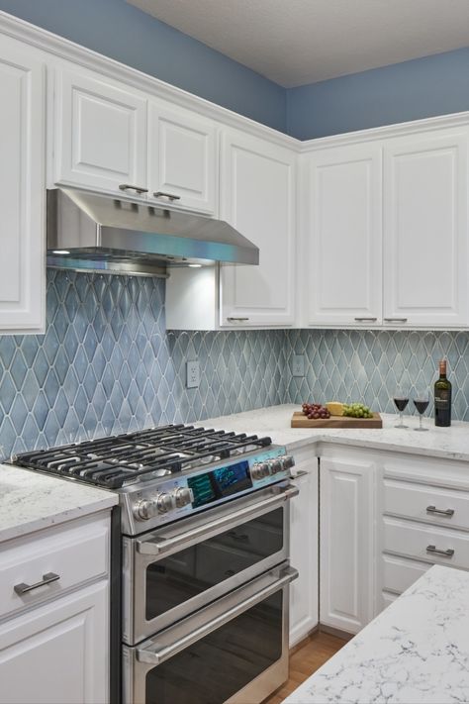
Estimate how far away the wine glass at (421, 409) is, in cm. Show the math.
Opposite edges: (421, 392), (421, 431)
Actual size ≈ 17.6 cm
Apparent size = 431 - 392 = 39 px
Focal length ≈ 650 px
Distance from the camera = focal length · actual size / apparent size = 650 · 17.6 / 39 = 293.3 cm
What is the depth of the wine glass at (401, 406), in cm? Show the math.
Opposite edges: (400, 389), (400, 428)
Actual size ≈ 18.6 cm
Apparent size = 428 - 389 = 39 px
Distance from the camera = focal length · actual size / apparent size = 650 · 18.6 / 39 = 310.0 cm
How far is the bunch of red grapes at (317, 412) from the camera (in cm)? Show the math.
Opposite edges: (301, 411), (329, 412)
Actual size ≈ 13.6 cm
Apparent size = √((329 - 301)² + (412 - 411)²) = 28 px
Distance from the camera = focal length · actual size / apparent size = 650 · 13.6 / 28 = 315.7 cm
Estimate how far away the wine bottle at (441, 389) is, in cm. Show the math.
Opposite edges: (443, 359), (443, 427)
Actual size ≈ 32.2 cm
Apparent size = 427 - 359 = 68 px
Distance from the camera = focal length · actual size / apparent size = 650 · 32.2 / 68 = 307.8 cm
